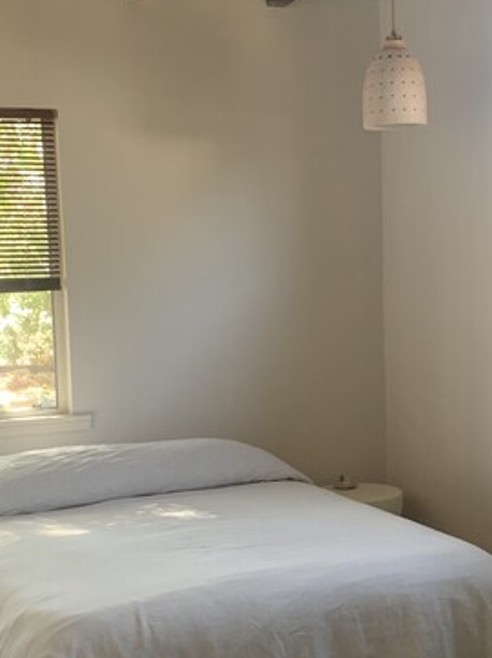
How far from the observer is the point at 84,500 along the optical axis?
384 cm

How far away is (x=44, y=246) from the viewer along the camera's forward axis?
4.34 m

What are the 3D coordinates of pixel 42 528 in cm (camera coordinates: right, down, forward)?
(-61, 60, 352)

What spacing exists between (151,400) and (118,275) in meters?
0.50

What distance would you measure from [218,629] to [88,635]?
300mm

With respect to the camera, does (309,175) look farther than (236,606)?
Yes

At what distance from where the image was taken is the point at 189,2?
4.51 metres

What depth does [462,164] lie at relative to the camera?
430 centimetres

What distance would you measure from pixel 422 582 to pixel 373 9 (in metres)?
2.77

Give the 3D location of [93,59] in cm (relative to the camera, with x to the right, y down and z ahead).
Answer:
(-56, -100, 436)

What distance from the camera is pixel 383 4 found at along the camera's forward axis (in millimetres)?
4803

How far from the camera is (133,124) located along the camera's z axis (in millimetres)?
4422

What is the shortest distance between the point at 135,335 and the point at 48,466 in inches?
29.8

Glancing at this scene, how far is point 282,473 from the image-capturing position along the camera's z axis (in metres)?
4.16

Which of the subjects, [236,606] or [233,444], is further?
[233,444]

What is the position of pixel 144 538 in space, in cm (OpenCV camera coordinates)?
(-29, 59, 329)

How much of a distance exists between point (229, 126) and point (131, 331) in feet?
2.94

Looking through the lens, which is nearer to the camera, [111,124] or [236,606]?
[236,606]

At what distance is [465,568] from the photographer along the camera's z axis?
291 centimetres

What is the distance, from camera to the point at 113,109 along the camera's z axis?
439 cm

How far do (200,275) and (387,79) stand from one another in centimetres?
121
